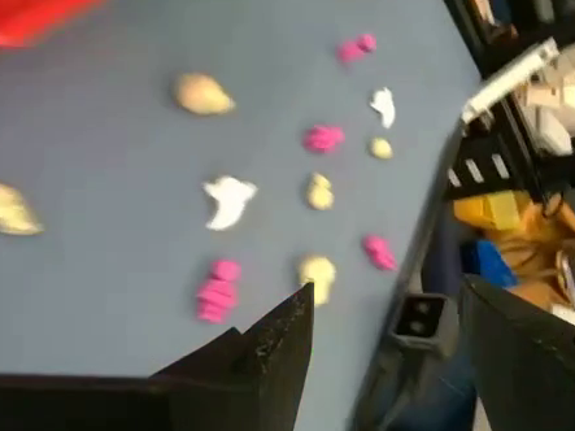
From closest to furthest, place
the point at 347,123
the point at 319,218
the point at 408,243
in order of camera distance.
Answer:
the point at 319,218 < the point at 347,123 < the point at 408,243

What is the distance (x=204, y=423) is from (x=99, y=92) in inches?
8.32

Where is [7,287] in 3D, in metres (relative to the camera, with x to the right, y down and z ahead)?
(-0.113, 0.029, 0.184)

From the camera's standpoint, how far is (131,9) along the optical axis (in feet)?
0.782

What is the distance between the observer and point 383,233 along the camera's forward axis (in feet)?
1.204

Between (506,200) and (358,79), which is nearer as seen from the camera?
(358,79)

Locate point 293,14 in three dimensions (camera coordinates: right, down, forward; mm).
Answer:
(6, -156, 328)

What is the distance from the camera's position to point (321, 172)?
12.70 inches

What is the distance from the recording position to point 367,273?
0.344 meters

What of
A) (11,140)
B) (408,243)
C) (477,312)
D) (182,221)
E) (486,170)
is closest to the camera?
(477,312)

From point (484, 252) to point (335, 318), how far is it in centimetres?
97.9

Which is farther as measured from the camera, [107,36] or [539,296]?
[539,296]

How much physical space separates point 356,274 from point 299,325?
25.8 cm

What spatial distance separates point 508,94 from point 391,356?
19.68 inches

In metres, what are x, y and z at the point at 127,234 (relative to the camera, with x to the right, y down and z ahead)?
(-0.078, 0.009, 0.219)

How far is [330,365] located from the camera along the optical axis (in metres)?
0.299

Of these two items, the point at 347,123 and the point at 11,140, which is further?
the point at 347,123

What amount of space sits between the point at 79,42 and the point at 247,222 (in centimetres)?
12.8

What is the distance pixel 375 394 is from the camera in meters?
0.315

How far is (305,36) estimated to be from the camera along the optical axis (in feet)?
1.092

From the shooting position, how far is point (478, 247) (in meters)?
1.130

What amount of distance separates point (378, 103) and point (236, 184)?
192mm

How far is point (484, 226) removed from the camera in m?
1.233
